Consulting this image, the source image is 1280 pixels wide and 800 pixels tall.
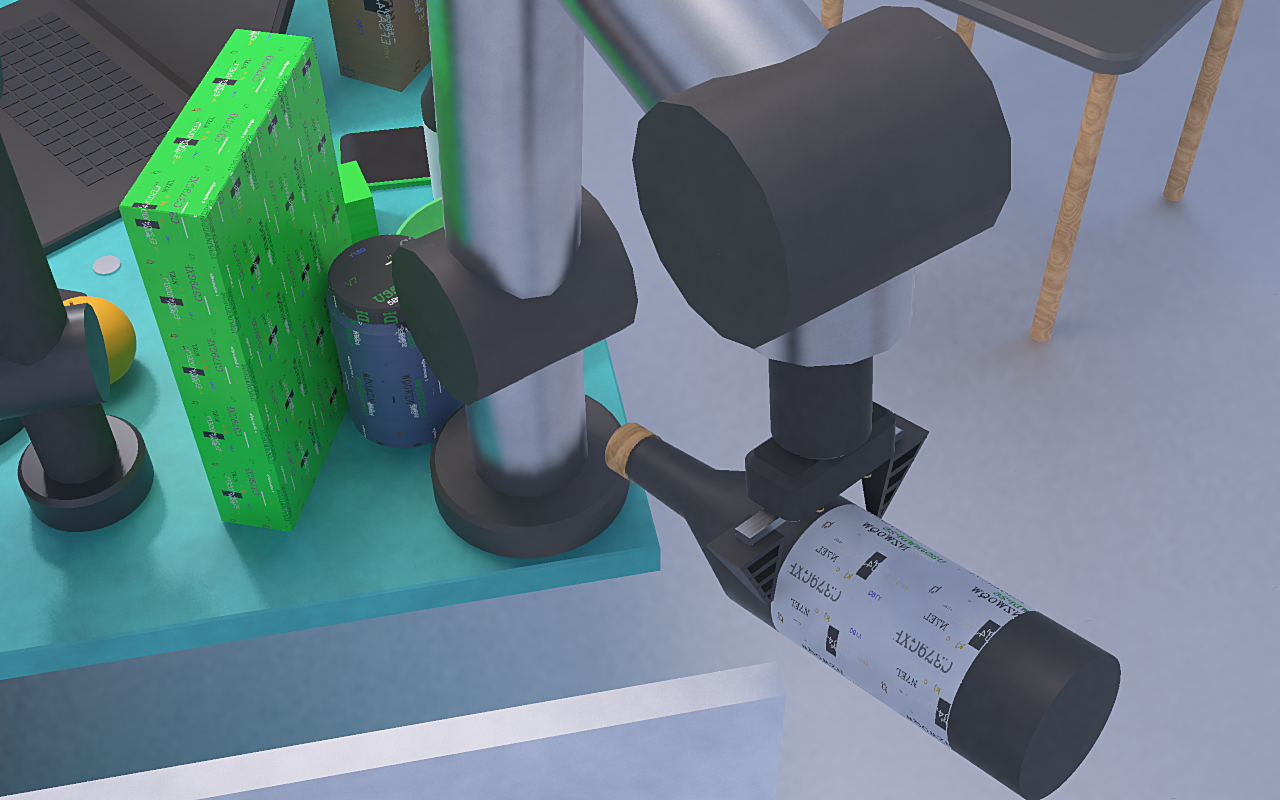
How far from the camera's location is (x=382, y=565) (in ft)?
3.586

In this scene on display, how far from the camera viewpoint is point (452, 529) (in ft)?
3.632

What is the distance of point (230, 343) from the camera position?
0.975 meters

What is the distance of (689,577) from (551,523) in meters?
0.805

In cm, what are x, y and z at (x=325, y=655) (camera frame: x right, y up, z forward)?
(-35.8, -29.1, 178.9)

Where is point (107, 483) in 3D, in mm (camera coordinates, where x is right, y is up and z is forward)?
(-373, -58, 1100)

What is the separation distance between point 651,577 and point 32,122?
849 millimetres

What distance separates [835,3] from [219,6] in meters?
0.891

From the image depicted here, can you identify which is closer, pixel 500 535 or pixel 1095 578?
pixel 500 535

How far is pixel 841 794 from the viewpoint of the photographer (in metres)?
1.664

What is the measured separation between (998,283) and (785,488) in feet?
5.092

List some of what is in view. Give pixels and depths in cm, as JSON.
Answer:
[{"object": "coin", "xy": [106, 265], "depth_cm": 130.3}, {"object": "box", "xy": [249, 272], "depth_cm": 97.2}]

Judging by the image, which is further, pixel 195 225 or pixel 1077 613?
pixel 1077 613

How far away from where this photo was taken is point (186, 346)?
98.6cm

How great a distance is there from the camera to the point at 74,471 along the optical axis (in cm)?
109.1

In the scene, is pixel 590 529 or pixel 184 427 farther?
pixel 184 427

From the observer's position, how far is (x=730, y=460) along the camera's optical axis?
198.1 cm

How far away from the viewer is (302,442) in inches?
43.56
